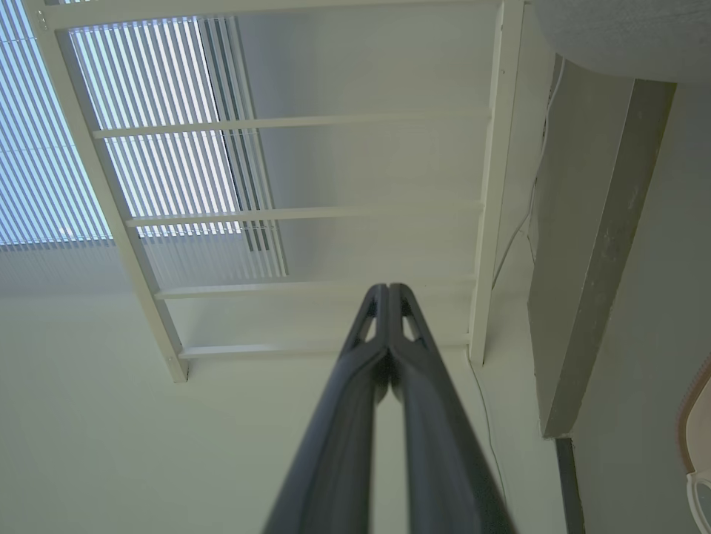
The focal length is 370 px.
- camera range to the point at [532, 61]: 79.5 centimetres.
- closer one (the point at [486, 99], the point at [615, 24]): The point at [615, 24].
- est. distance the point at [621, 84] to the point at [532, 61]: 29.3 centimetres.
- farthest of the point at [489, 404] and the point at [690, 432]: The point at [489, 404].
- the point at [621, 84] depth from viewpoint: 55.9 centimetres.
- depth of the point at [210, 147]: 83.1 centimetres.
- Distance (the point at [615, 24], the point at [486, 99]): 67.0 centimetres.
